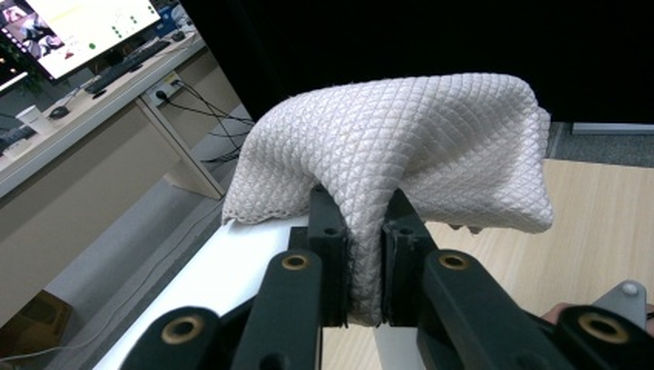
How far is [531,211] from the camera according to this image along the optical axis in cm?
11.1

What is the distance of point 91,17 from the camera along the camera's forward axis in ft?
5.148

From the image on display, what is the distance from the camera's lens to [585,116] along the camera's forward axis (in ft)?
3.336

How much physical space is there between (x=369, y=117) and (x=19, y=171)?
5.038ft

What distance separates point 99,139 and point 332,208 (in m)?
1.608

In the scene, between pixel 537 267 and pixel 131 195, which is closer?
pixel 537 267

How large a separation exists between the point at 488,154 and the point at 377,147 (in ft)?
0.165

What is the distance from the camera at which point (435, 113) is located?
0.095m

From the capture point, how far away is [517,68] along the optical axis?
1.005m

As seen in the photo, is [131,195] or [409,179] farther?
[131,195]

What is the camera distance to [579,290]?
0.340 meters

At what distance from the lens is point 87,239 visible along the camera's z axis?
141.0 centimetres

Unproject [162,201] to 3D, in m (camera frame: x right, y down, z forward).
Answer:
(-1.051, 0.100, 2.143)

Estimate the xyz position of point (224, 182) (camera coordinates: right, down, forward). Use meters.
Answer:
(-0.608, -0.018, 1.997)

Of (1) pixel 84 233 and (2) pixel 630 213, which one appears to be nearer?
(2) pixel 630 213

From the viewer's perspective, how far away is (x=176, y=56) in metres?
1.534

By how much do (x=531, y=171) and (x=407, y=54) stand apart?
118.1 centimetres

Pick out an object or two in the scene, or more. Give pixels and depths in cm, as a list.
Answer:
- cloth (401, 147): 8.9 cm
- head bar (429, 137): 9.7 cm
- monitor (68, 23): 152.0 cm
